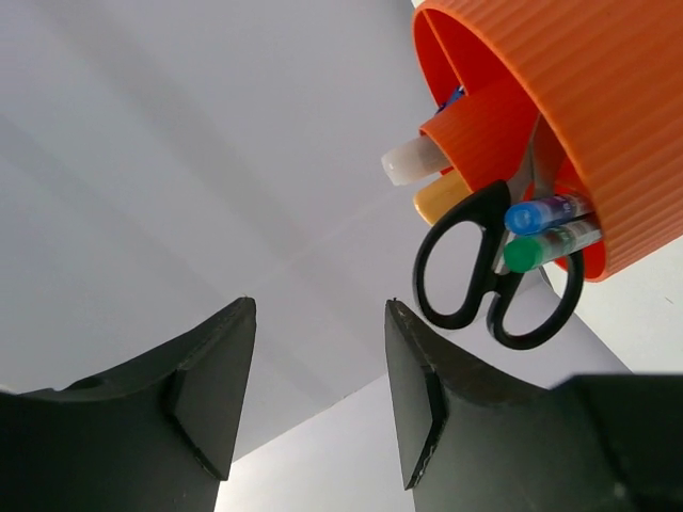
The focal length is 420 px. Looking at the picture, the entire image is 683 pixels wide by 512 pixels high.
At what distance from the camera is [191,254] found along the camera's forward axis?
0.689 meters

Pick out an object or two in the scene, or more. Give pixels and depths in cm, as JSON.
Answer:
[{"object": "tub", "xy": [582, 101], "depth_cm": 12.5}]

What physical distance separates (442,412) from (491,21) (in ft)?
0.409

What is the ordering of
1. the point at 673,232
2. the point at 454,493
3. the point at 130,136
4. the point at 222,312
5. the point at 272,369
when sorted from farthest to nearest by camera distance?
the point at 272,369, the point at 130,136, the point at 673,232, the point at 222,312, the point at 454,493

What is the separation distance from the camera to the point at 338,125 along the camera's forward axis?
61.4 centimetres

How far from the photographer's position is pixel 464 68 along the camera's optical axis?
190 millimetres

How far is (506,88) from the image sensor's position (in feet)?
0.564

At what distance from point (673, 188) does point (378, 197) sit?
0.559 metres

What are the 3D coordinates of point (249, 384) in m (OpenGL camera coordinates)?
(-0.178, -0.264, -0.886)

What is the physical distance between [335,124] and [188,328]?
45.3cm

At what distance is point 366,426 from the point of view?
88.0 cm

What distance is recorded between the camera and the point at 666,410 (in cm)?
3.1

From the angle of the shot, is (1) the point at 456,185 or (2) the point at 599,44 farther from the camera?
(1) the point at 456,185

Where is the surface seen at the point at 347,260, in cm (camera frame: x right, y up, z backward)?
(2.5, -0.1, -75.6)

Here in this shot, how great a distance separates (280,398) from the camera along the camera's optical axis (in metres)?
0.928

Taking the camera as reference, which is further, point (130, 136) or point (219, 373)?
point (130, 136)

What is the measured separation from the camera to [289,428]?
99.3 cm

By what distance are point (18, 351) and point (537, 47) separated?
895 mm
